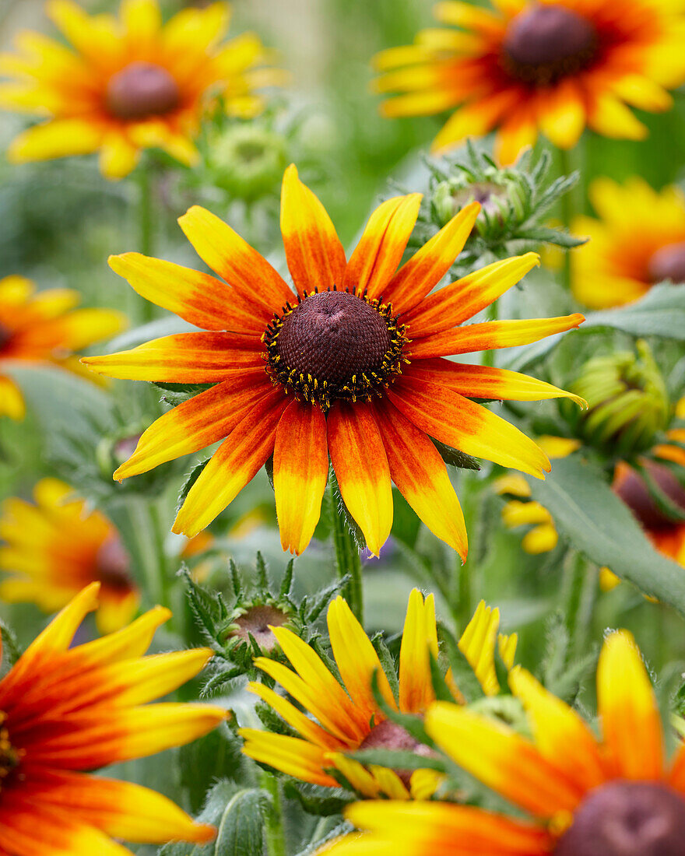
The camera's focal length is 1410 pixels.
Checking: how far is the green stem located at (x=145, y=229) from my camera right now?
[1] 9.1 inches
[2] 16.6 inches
[2] 16.6 inches
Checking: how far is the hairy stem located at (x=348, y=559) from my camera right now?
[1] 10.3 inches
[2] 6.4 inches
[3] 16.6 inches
[1] 10.3 inches
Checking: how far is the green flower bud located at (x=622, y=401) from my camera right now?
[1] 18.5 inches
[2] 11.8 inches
[2] 11.8 inches
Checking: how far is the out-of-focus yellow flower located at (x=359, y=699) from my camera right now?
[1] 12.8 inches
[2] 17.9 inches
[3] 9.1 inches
[3] 9.1 inches
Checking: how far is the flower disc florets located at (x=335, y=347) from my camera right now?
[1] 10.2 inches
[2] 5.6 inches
[1] 10.2 inches
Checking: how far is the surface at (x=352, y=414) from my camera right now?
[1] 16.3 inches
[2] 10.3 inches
[2] 10.3 inches
